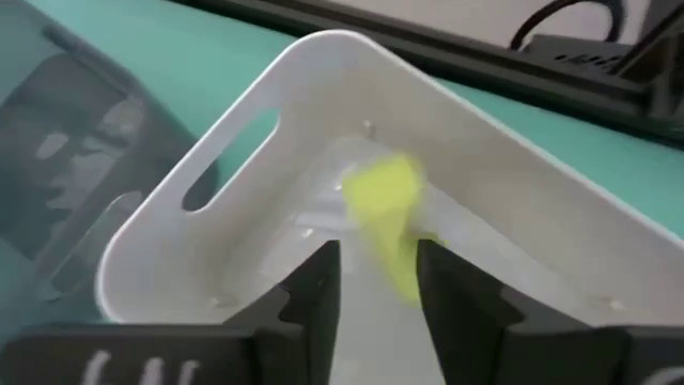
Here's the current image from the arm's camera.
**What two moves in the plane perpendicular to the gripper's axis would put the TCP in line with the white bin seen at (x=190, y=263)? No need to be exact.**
Left 8 cm / down 3 cm

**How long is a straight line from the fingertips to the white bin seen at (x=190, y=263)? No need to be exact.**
About 10 cm

